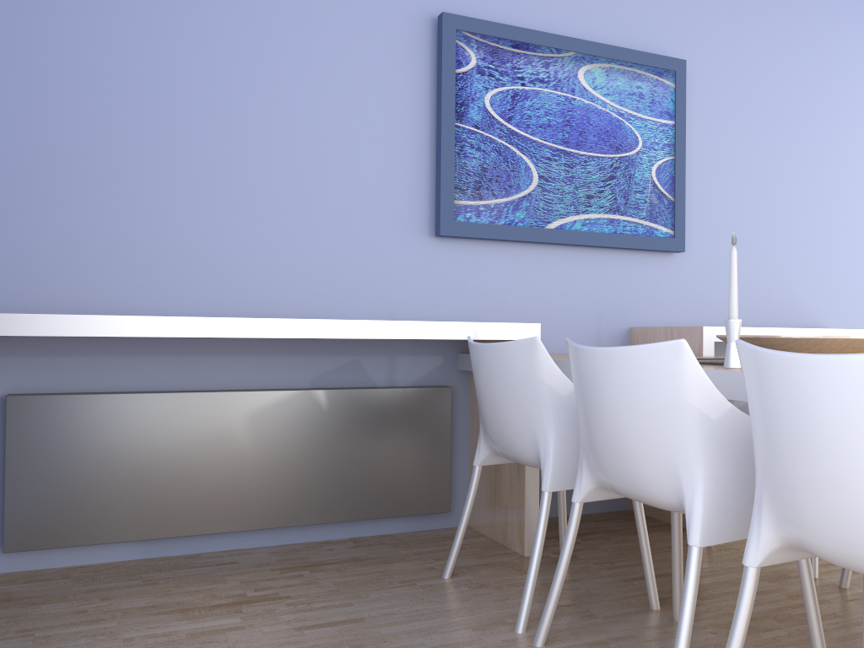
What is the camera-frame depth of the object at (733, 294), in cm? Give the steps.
Edges: (734, 232), (731, 368)
Real span across the line of sight ≈ 34.6 cm
Span in the image = √((734 − 731)² + (368 − 232)²) = 136 px
Focal length ≈ 750 px
Depth = focal length × real span ÷ span in the image = 750 × 34.6 ÷ 136 = 190.8 cm
